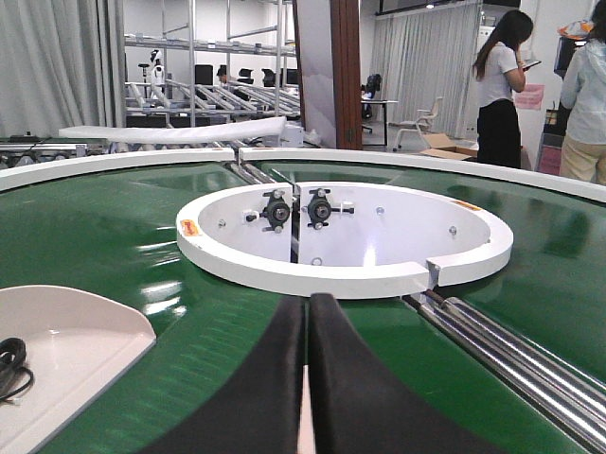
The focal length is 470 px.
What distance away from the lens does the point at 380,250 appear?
1.15 m

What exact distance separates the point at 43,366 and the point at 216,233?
20.04 inches

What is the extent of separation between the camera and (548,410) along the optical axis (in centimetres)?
46.0

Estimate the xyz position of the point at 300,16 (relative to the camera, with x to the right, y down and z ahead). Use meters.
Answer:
(-0.025, -0.949, 2.272)

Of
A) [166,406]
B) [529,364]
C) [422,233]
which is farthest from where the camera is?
[422,233]

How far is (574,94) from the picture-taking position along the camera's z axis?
2.63 metres

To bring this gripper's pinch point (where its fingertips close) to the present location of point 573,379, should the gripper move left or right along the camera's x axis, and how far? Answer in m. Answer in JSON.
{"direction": "right", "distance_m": 0.290}

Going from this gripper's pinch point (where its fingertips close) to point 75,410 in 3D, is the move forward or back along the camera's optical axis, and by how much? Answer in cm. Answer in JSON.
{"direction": "forward", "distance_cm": 30.2}

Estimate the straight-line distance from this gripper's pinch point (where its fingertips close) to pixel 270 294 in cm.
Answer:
54.6

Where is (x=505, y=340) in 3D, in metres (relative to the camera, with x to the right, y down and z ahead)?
(0.247, 0.159, 0.585)

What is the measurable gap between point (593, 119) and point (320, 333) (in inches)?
115.40

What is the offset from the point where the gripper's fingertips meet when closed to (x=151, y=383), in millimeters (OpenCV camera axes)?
(-151, 139, 343)

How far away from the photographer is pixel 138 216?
0.98 meters

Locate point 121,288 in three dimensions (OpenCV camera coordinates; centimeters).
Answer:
(-26.0, 10.9, 66.4)

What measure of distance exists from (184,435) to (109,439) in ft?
1.23

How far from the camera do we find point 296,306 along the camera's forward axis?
114 millimetres

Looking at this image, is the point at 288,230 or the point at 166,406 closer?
the point at 166,406

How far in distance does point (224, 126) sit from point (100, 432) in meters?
1.78

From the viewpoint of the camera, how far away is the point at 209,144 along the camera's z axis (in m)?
1.97

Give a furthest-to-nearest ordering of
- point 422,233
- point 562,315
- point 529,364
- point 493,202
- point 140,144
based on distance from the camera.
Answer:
point 140,144, point 493,202, point 422,233, point 562,315, point 529,364

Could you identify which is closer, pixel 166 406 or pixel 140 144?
pixel 166 406

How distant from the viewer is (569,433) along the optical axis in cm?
42.9

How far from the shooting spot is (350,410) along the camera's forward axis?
0.237 feet

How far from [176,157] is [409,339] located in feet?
3.67

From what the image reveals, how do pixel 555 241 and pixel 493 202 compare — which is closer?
pixel 555 241

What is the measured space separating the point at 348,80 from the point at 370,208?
103.9 centimetres

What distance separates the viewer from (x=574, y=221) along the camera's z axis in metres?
1.09
